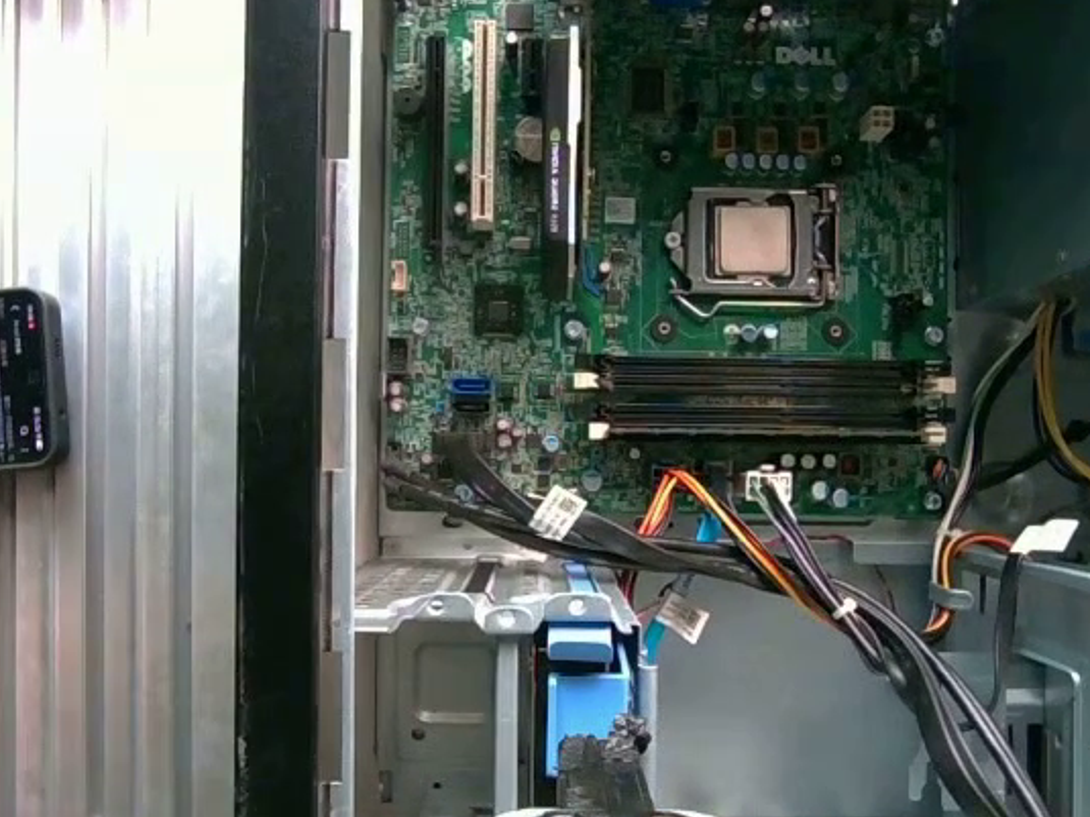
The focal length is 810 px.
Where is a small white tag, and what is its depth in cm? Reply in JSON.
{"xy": [561, 506], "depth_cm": 27.4}
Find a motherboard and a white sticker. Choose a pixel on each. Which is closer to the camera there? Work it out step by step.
Motherboard: at (669, 168), depth ≈ 34.8 cm
White sticker: at (1050, 536), depth ≈ 27.9 cm
Compare the depths: 27.9 < 34.8
Answer: white sticker
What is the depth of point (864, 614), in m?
0.296
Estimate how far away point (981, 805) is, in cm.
24.4
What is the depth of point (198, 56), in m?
0.361
